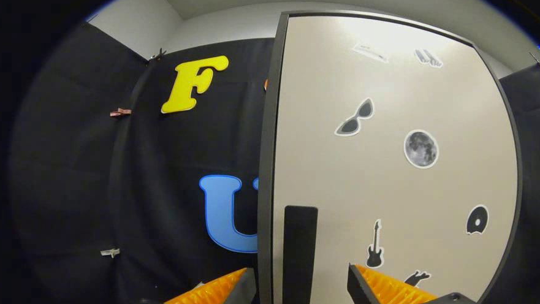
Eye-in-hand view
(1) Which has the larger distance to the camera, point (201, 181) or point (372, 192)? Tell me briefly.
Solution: Probably point (201, 181).
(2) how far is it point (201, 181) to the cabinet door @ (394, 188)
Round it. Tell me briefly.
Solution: roughly 57 cm
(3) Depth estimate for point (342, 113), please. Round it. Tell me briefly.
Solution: The camera is 20 cm from point (342, 113).
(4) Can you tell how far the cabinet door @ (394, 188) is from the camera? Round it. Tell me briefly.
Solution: Roughly 17 cm.
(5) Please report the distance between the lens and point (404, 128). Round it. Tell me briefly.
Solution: 18 cm or so.
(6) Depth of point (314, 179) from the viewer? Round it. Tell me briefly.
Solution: It's 20 cm away.
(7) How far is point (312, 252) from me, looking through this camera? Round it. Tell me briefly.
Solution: 18 cm, roughly.
